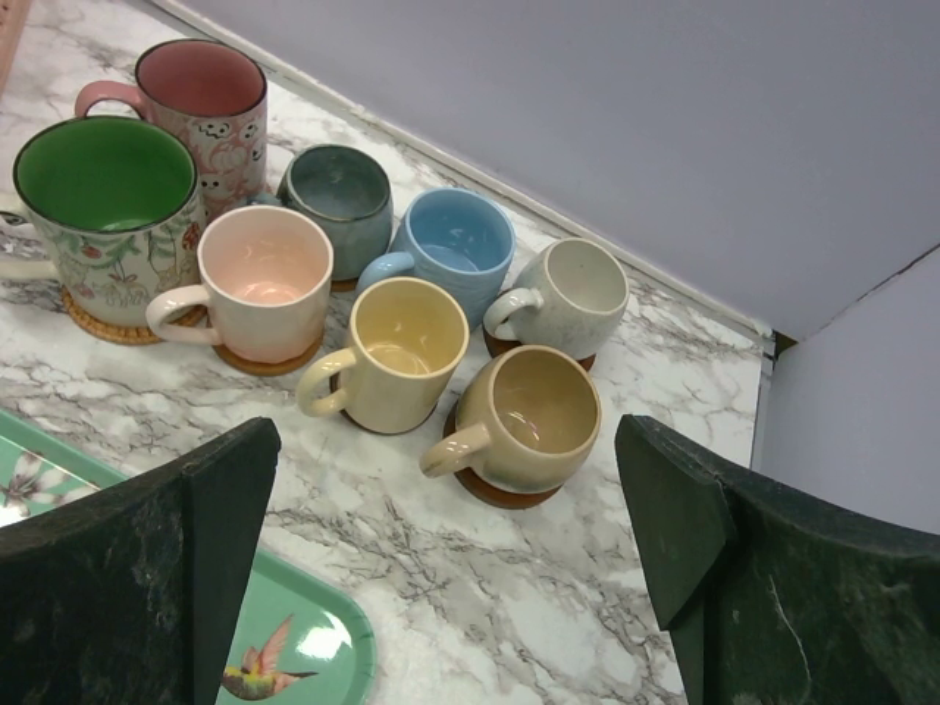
(1) How far ahead of the fingertips is the tan mug located at (x=530, y=407), measured along the gripper's pointing direction, in m? A rough figure will do. Leave out the unit.
Solution: 0.18
(2) whats the distance gripper tips -> the pink mug located at (x=200, y=88)
Use m. A rough figure will do. Leave out the unit.
Solution: 0.42
(3) remaining fingertip advance to the floral tray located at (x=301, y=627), in m? A rough figure will do. Leave out the unit.
Solution: 0.02
(4) does the tool need to go right to center on the floral tray
Answer yes or no.
Solution: No.
